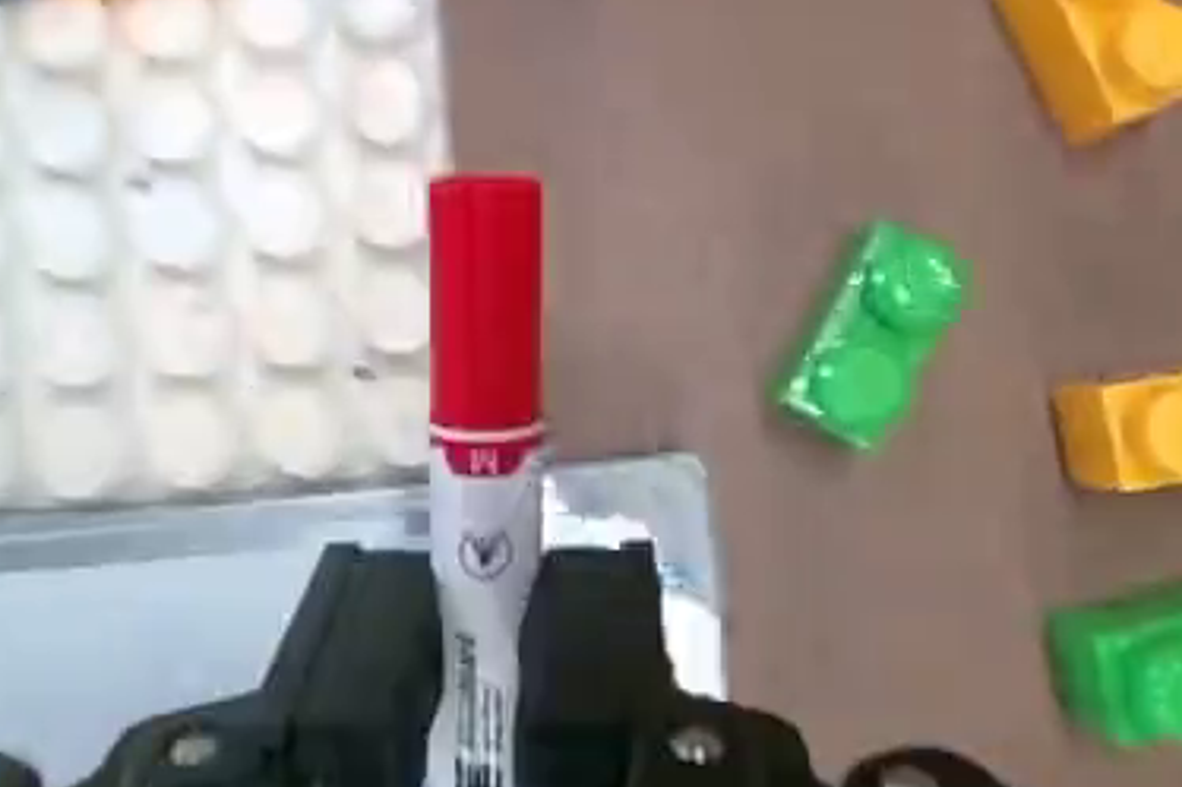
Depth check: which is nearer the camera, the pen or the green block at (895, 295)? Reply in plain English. In this photo, of the pen and the green block at (895, 295), the one closer to the camera is the pen.
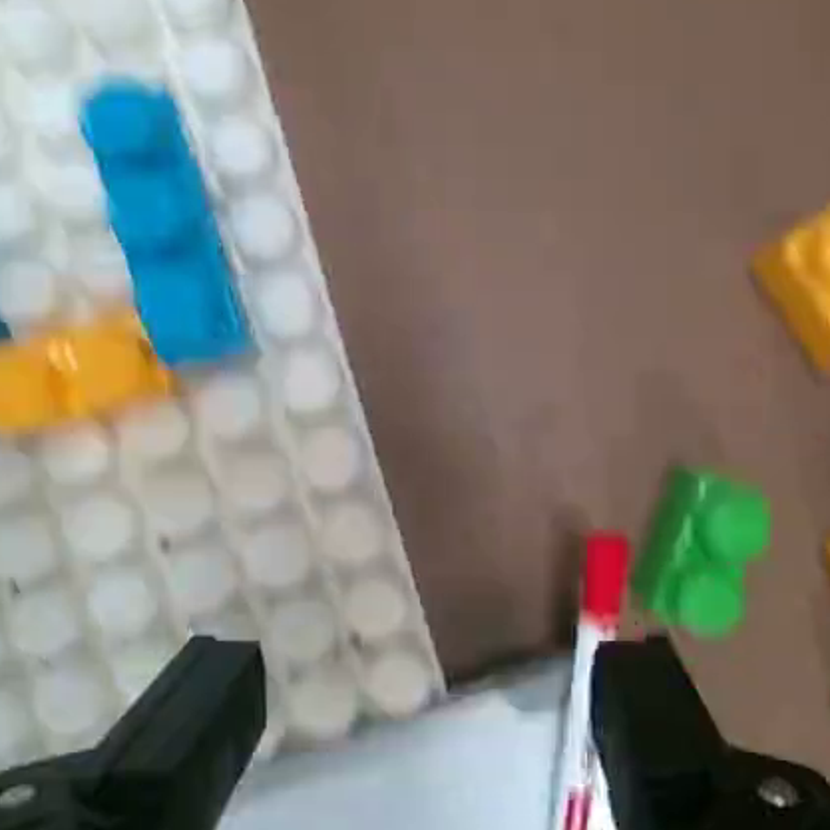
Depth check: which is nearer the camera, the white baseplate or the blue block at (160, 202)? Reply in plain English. In this photo, of the white baseplate and the blue block at (160, 202), the one closer to the camera is the blue block.
